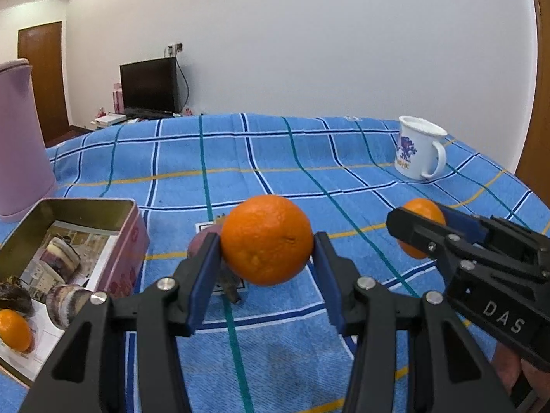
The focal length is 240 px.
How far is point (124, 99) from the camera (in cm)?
190.6
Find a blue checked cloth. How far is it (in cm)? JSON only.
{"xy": [281, 165], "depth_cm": 38.9}
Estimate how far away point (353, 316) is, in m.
0.065
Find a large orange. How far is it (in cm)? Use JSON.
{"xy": [267, 240], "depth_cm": 10.2}
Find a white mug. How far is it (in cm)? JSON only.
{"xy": [421, 149], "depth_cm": 34.6}
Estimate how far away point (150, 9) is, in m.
1.544
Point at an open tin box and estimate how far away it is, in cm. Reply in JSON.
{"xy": [134, 223], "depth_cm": 18.8}
